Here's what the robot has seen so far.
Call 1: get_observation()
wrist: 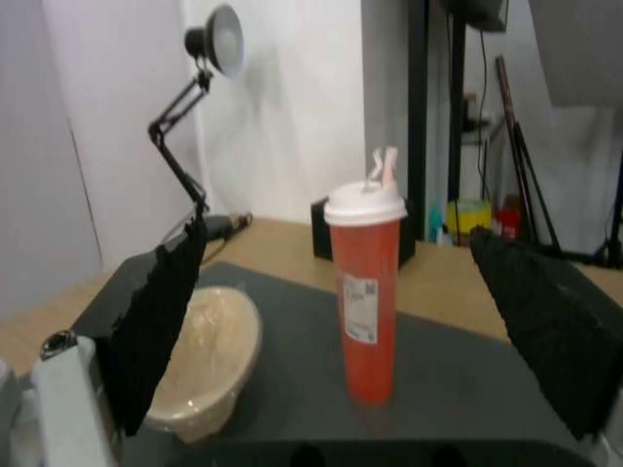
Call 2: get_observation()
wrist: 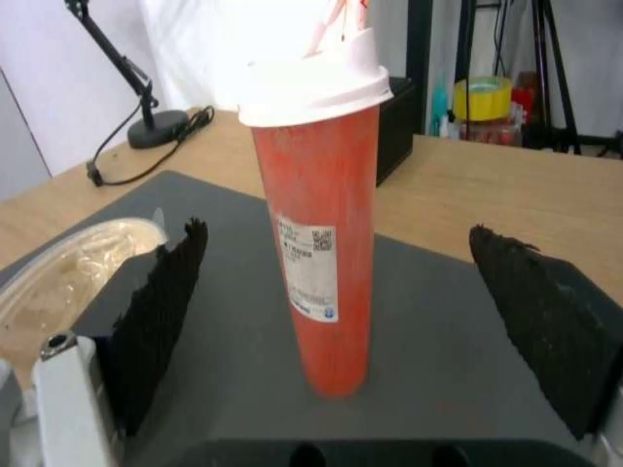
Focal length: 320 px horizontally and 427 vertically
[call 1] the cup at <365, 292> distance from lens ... 33.4 cm.
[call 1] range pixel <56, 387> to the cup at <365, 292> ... 29.4 cm.
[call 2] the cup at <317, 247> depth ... 18.7 cm.
